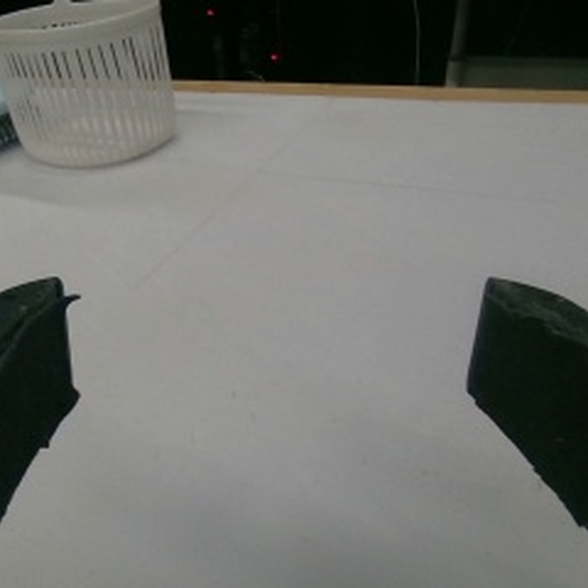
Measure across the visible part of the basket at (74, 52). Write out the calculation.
True size ≈ 11.3 cm
Opposite edges: (5, 96), (166, 67)
Size in the image = √((166 − 5)² + (96 − 67)²) = 164 px
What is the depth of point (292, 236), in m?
0.27
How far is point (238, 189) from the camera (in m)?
0.32
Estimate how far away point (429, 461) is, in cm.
16.2
